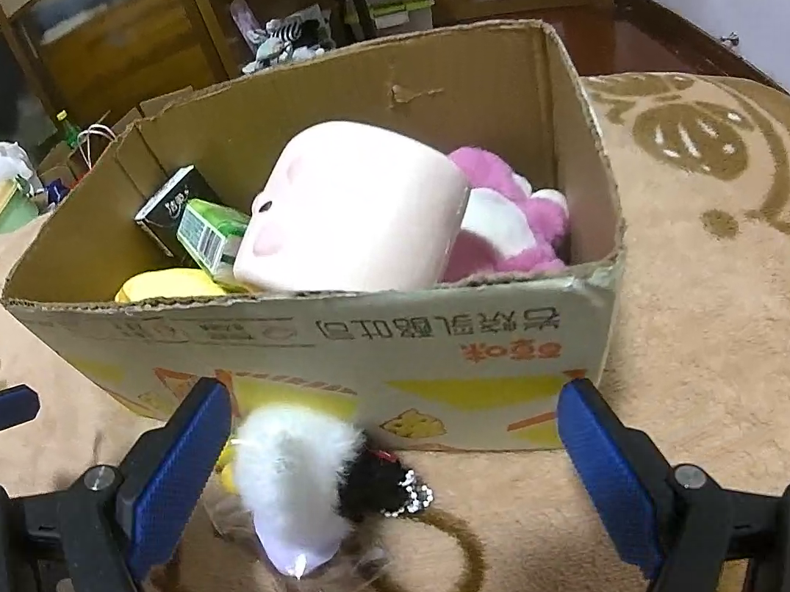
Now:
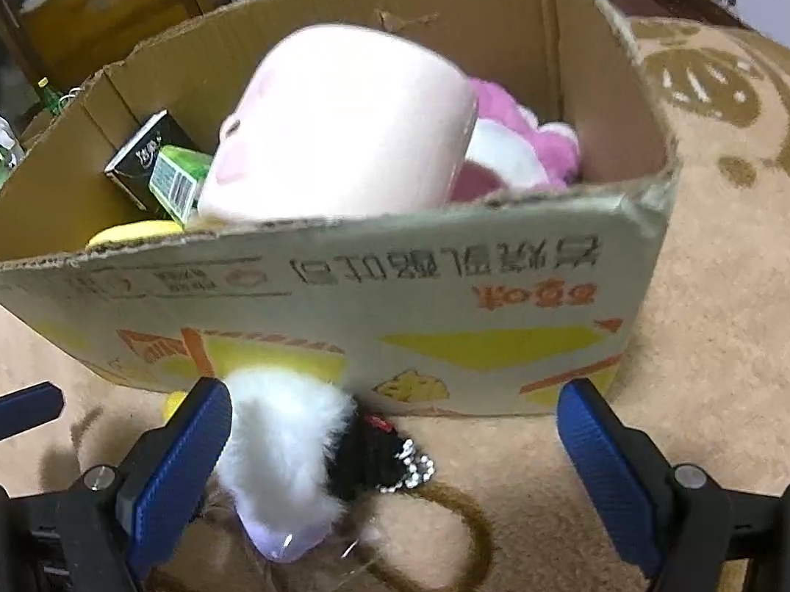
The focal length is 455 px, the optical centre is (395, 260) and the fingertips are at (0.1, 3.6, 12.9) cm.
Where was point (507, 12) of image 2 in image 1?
[504, 86]
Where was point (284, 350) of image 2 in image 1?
[304, 391]
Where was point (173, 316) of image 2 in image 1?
[208, 359]
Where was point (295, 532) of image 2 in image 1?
[307, 550]
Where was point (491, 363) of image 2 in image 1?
[479, 405]
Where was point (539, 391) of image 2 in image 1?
[524, 429]
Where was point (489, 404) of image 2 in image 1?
[481, 440]
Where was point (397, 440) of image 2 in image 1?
[400, 470]
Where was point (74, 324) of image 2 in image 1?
[113, 361]
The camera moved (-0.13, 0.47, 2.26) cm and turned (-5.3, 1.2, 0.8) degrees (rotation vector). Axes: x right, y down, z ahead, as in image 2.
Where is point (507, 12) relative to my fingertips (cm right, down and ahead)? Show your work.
In image 1: (504, 86)
Lens distortion: too large to triangulate
Estimated depth ≈ 16.6 cm
Right of the camera ≈ 4.7 cm
Down from the camera ≈ -10.4 cm
From the fingertips = (right, down, depth) - fingertips = (4.7, -10.4, 16.6) - (0.1, 3.6, 12.9) = (4.6, -14.0, 3.7) cm
If I closed now, would that point be between the fingertips? no
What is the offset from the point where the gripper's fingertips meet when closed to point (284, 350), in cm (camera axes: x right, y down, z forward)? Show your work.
In image 1: (304, 391)
Lens distortion: small
With the camera's turn undone = (304, 391) rotated by (5.3, -1.2, -0.8) degrees = (298, 348)
Disparity in x = 298 - 284 = 14 px
Pixels from centre = 298 - 395 = -97 px
Depth = (focal length × move right - pixels from centre × move ahead) / disparity = (455 × (-0.13) - (-97) × 2.26) / 14 = (-59.15 - (-219.22)) / 14 = 160.07 / 14 = 11.4 cm
Right of the camera = (x - centre x) × depth / focal length = (284 - 395) × 11.4 / 455 = -2.8 cm
Down from the camera = (y - centre y) × depth / focal length = (350 - 260) × 11.4 / 455 = 2.3 cm
From the fingertips = (right, down, depth) - fingertips = (-2.8, 2.3, 11.4) - (0.1, 3.6, 12.9) = (-2.9, -1.3, -1.5) cm
If I closed now, would that point be between the fingertips? maybe
